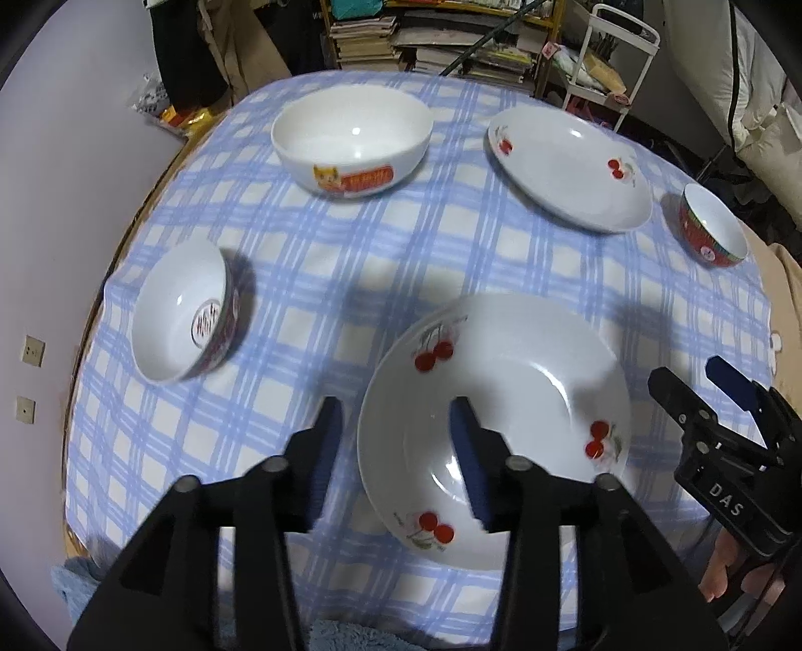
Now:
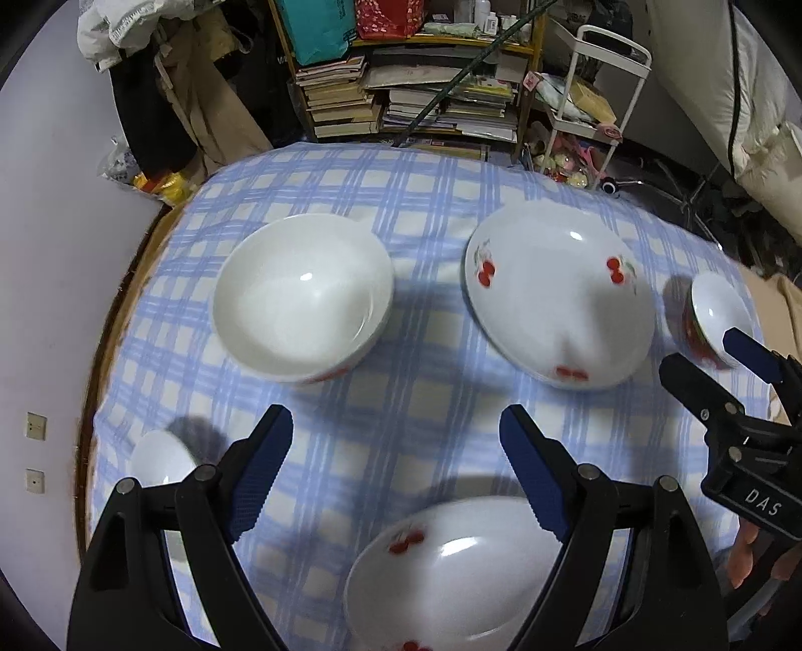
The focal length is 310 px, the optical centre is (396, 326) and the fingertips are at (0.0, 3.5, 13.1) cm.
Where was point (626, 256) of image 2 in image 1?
[626, 160]
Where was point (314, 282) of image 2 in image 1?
[359, 138]
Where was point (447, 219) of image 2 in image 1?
[472, 114]
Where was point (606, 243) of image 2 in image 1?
[607, 147]
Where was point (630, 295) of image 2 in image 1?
[629, 186]
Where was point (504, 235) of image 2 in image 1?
[520, 125]
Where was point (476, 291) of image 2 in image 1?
[498, 152]
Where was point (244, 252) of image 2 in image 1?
[304, 104]
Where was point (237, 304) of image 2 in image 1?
[289, 145]
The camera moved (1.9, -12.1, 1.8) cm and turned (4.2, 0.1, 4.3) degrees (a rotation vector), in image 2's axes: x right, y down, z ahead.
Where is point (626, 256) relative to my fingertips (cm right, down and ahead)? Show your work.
Match in image 1: (626, 160)
Lens distortion: too large to triangulate
Depth ≈ 23.2 cm
Right of the camera ≈ 22.1 cm
Down from the camera ≈ -6.7 cm
Offset = (right, down, depth) − fingertips = (22.1, -6.7, 23.2) − (0.0, 3.5, 13.1) = (22.1, -10.2, 10.1) cm
Would closing now pinch that exact spot? no
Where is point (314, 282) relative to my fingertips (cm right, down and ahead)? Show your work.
Match in image 1: (359, 138)
Lens distortion: too large to triangulate
Depth ≈ 25.0 cm
Right of the camera ≈ -6.8 cm
Down from the camera ≈ -3.7 cm
Offset = (right, down, depth) − fingertips = (-6.8, -3.7, 25.0) − (0.0, 3.5, 13.1) = (-6.8, -7.2, 11.9) cm
Would closing now pinch that exact spot? no
